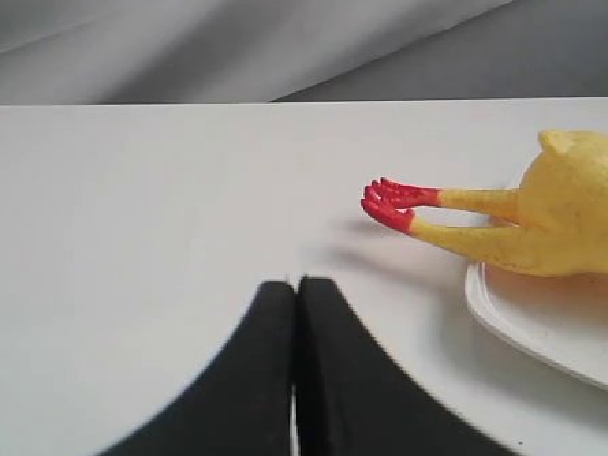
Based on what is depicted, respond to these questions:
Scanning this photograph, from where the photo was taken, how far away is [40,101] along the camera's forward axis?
0.862 m

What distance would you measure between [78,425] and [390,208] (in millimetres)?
215

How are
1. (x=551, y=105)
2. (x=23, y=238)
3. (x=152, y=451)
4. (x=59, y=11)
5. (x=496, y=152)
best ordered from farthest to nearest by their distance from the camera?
1. (x=59, y=11)
2. (x=551, y=105)
3. (x=496, y=152)
4. (x=23, y=238)
5. (x=152, y=451)

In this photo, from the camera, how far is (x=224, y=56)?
83.4cm

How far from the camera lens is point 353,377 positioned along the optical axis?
84mm

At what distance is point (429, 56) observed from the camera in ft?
2.712

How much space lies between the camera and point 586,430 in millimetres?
335

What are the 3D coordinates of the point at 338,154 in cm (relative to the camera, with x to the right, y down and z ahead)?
(2.9, -6.2, 56.9)

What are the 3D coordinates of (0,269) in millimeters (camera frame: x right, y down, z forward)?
(-202, 27, 451)

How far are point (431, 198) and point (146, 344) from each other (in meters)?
0.196

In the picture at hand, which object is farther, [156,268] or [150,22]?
[150,22]

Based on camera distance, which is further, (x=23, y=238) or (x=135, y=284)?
(x=23, y=238)

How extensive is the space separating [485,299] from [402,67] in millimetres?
509

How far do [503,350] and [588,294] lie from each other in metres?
0.068

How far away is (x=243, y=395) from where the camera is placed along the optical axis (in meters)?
0.079

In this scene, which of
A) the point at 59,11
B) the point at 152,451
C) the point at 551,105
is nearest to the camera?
the point at 152,451

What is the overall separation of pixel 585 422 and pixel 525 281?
0.096 m

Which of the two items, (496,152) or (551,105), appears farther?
(551,105)

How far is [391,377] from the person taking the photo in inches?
3.33

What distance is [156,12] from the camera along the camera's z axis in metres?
0.798

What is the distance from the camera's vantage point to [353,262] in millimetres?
445

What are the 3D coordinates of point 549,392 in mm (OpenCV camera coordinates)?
(125, 83, 354)

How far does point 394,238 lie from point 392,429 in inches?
15.71
